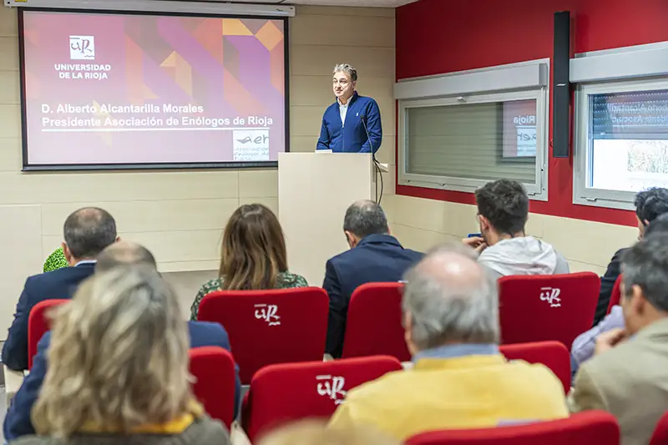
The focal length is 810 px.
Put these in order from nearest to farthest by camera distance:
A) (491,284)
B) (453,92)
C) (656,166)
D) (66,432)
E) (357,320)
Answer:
(66,432), (491,284), (357,320), (656,166), (453,92)

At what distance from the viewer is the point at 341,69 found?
6637 millimetres

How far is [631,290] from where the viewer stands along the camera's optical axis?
2.10 m

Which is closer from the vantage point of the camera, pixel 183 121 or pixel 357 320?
pixel 357 320

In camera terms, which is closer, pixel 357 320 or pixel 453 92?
pixel 357 320

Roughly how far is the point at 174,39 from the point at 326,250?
2.69 meters

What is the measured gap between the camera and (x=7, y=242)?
6215 millimetres

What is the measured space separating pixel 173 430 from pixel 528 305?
212 cm

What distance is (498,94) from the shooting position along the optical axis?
6730 millimetres

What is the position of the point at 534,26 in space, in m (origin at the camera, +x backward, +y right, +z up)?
(-6.29, 1.56, 1.53)

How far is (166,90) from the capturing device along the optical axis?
750 cm

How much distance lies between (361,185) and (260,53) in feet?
7.47

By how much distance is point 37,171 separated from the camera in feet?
23.8

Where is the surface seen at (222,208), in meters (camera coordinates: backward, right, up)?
(-7.93, -1.09, 0.14)

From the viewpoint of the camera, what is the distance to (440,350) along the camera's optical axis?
165 cm

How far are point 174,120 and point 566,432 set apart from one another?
650 centimetres

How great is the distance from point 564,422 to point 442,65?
6.37 m

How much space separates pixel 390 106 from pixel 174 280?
2.82 metres

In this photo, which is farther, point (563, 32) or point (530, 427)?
point (563, 32)

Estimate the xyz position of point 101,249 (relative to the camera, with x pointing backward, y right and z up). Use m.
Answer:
(-3.36, -0.97, -0.11)

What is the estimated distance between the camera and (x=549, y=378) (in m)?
1.70

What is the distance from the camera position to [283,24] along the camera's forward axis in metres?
7.83

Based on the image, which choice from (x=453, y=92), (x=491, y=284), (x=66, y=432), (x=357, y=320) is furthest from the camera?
(x=453, y=92)
